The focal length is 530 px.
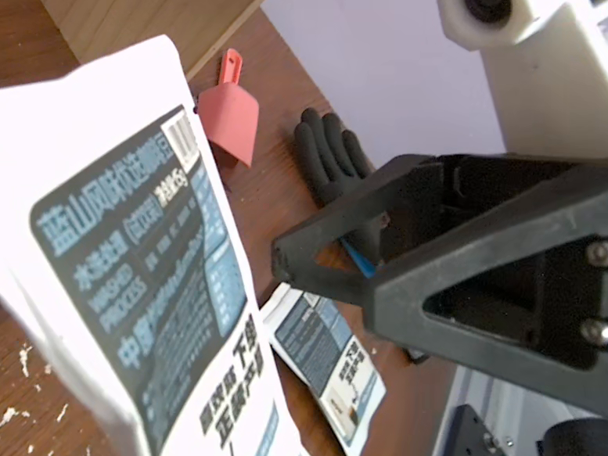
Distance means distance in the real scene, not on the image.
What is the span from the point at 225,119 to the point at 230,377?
310 millimetres

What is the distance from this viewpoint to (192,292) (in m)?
0.119

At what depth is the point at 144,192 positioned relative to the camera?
10.5 cm

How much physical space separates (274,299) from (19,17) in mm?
266

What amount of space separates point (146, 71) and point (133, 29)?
242 mm

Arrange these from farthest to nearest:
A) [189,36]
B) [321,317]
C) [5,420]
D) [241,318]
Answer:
[321,317] → [189,36] → [5,420] → [241,318]

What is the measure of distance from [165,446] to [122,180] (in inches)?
1.86

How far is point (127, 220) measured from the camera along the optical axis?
0.097 metres

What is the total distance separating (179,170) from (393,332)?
3.04 inches

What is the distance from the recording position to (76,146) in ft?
0.287

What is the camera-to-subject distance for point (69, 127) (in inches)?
3.43

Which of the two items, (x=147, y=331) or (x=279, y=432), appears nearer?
(x=147, y=331)

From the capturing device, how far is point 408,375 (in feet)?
1.691

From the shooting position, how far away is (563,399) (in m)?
0.180

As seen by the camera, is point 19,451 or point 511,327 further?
point 19,451

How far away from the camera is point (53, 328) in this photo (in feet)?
0.234

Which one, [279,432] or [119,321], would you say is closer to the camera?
[119,321]

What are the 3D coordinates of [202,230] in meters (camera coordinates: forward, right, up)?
(0.130, -0.026, -0.001)

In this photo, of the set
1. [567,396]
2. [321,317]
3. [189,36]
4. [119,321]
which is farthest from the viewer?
[321,317]

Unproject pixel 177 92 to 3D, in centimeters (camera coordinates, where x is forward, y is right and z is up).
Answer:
(13.3, -3.3, 3.3)

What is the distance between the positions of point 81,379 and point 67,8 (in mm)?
345

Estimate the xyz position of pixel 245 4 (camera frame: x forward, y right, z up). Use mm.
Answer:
(298, -34, 119)

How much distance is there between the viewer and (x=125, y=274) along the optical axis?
0.092 m
